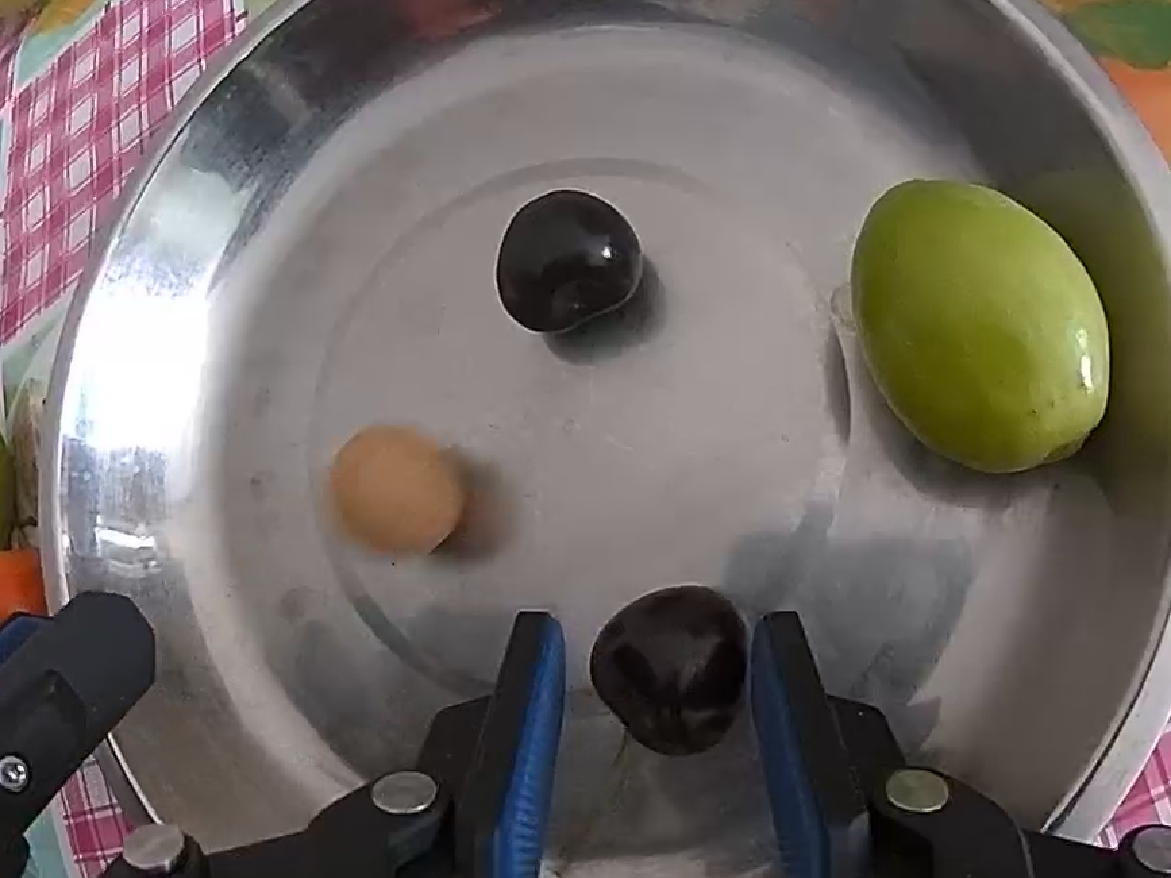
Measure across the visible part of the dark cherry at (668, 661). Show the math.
Actual size ≈ 2.6 cm
Opposite edges: (668, 588), (668, 753)
Size in the image = 753 - 588 = 165 px
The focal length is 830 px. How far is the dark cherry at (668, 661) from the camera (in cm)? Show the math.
Depth = focal length × actual size / size in the image = 830 × 2.6 / 165 = 13.1 cm
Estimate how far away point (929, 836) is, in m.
0.070
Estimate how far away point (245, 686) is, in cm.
16.2
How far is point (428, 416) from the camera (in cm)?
17.0
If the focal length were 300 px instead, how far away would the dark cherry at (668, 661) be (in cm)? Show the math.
Depth = focal length × actual size / size in the image = 300 × 2.6 / 165 = 4.7 cm
